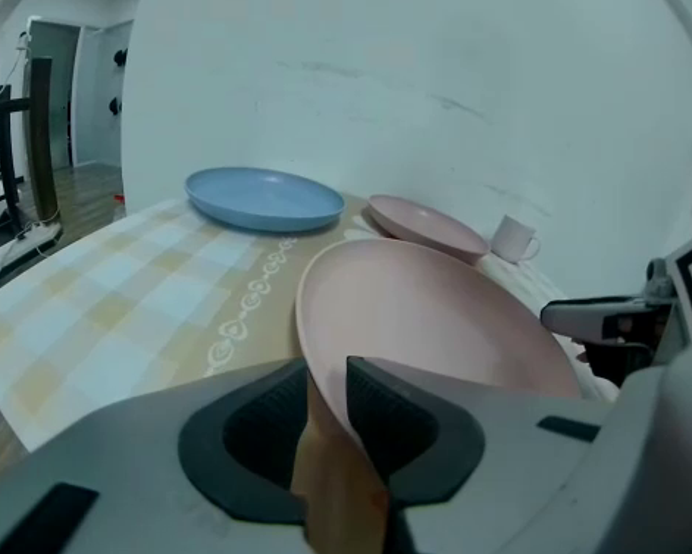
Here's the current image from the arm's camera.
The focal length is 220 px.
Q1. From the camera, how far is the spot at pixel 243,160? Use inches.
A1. 19.6 in

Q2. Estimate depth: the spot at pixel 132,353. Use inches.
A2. 3.7 in

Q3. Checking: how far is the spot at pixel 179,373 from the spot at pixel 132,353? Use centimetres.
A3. 3.4 cm

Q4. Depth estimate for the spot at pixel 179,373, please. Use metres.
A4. 0.100 m

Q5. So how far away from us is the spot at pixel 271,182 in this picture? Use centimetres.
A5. 38.8 cm

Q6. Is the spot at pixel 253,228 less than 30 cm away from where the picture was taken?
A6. yes

